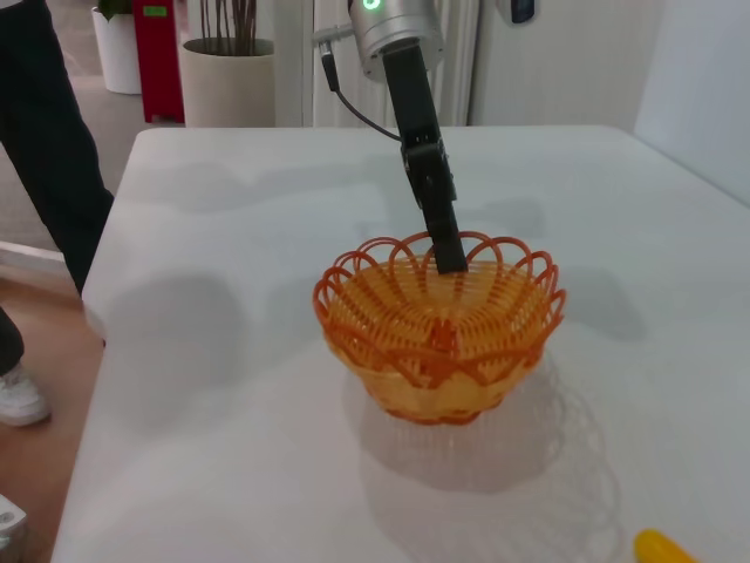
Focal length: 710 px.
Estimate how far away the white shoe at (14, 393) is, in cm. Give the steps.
Real size: about 11.6 cm
Endpoints: (5, 375), (29, 424)
Size in pixels = sqrt((29 - 5)^2 + (424 - 375)^2) = 55 px
Depth = focal length * real size / size in pixels = 710 * 11.6 / 55 = 149.7 cm
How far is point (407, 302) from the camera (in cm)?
43.7
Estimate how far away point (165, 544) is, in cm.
30.9
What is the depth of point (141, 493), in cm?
33.4
